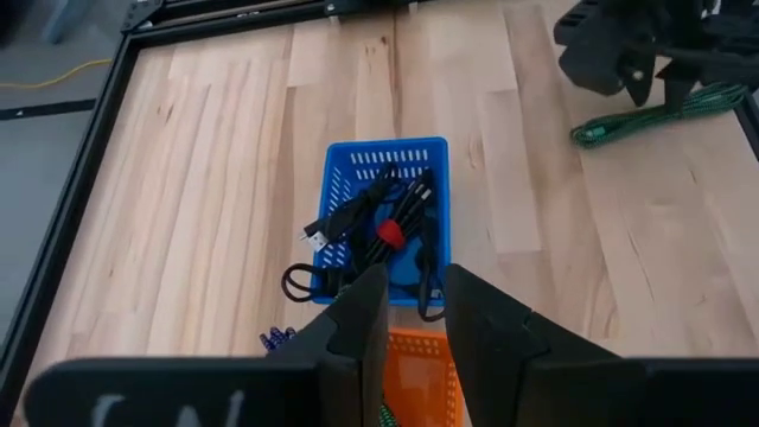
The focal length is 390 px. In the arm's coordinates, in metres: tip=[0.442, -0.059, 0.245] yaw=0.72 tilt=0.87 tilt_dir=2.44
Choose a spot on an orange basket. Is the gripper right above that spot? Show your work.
Orange basket: pixel (422, 389)
Spot straight below the gripper: (446, 379)
Error right in the image ≈ -0.020 m
Error up in the image ≈ -0.008 m
Image right, in the arm's axes = (cos(yaw), sin(yaw)) = (cos(0.72), sin(0.72)) = (0.752, 0.659)
Image up, in the arm's axes = (-sin(yaw), cos(yaw)) = (-0.659, 0.752)
Move = error right × image right + error up × image up = -0.020 × (0.752, 0.659) + (-0.008) × (-0.659, 0.752) = (-0.010, -0.019) m
New position = tip + move = (0.442, -0.059) + (-0.010, -0.019) = (0.432, -0.078) m
Length of the move = √((-0.010)² + (-0.019)²) = 0.021 m
Lined up (within 0.02 m)? 0.021 ≥ 0.02, so no
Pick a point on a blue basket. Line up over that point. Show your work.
Blue basket: pixel (354, 161)
Spot straight below the gripper: (446, 379)
Error right in the image ≈ -0.075 m
Error up in the image ≈ 0.197 m
Image right, in the arm's axes = (cos(yaw), sin(yaw)) = (cos(0.72), sin(0.72)) = (0.752, 0.659)
Image up, in the arm's axes = (-sin(yaw), cos(yaw)) = (-0.659, 0.752)
Move = error right × image right + error up × image up = -0.075 × (0.752, 0.659) + 0.197 × (-0.659, 0.752) = (-0.186, 0.099) m
New position = tip + move = (0.442, -0.059) + (-0.186, 0.099) = (0.256, 0.040) m
Length of the move = √((-0.186)² + 0.099²) = 0.211 m
Lined up before the move (within 0.02 m)? 0.211 ≥ 0.02, so no
